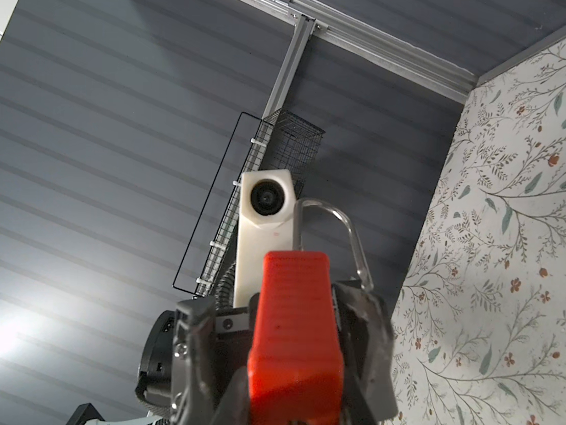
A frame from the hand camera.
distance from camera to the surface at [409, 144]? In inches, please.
about 29.1 inches
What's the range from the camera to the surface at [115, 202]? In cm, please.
about 71.9 centimeters
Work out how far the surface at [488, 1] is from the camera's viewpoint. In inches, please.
about 20.0 inches
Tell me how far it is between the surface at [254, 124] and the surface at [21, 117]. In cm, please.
about 46.4 centimeters
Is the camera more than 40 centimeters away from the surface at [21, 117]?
yes
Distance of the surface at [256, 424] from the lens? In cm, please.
about 7.2 centimeters
